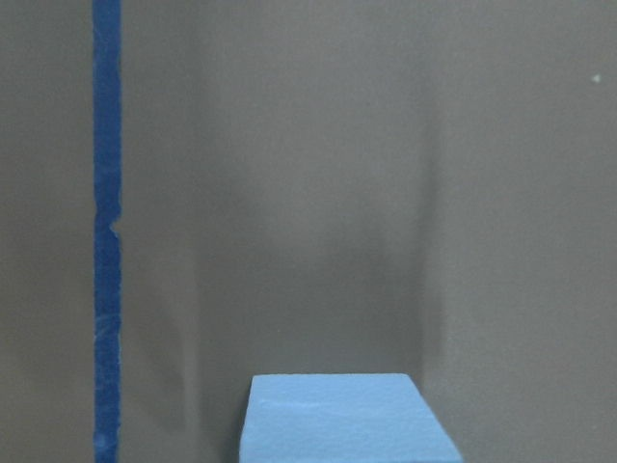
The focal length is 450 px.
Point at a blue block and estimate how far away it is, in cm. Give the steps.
Location: (305, 419)
Endpoints: (246, 418), (436, 418)
Span in the image = 436 - 246 = 190 px
Physical span ≈ 5.9 cm
Distance = focal length · physical span / span in the image = 450 · 5.9 / 190 = 14.0 cm
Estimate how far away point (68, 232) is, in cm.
16.6
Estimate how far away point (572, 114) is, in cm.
17.1
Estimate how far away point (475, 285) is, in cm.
17.4
